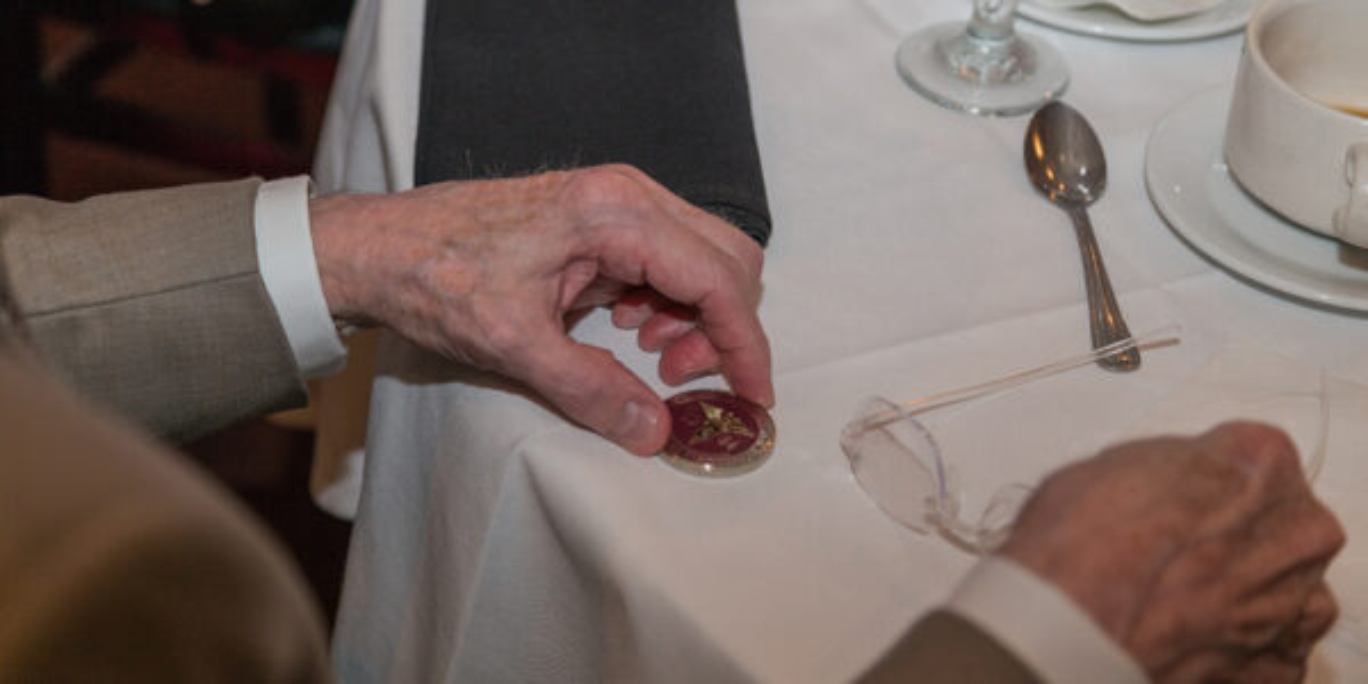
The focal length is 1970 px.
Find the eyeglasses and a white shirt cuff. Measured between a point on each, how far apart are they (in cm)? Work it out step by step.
Eyeglasses: at (924, 463), depth ≈ 70.5 cm
White shirt cuff: at (295, 277), depth ≈ 77.2 cm
Offset in the image plane ≈ 24.9 cm
Depth offset = 77.2 - 70.5 = 6.7 cm
Straight-line distance = sqrt(offset in the image plane^2 + depth offset^2) = sqrt(24.9^2 + 6.7^2) = 25.8 cm
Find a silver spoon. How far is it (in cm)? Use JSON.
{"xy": [1072, 192], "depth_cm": 82.6}
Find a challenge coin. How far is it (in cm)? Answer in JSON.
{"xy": [717, 434], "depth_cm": 71.4}
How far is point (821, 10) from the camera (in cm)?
93.7
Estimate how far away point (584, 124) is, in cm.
81.6
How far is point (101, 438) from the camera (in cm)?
49.4
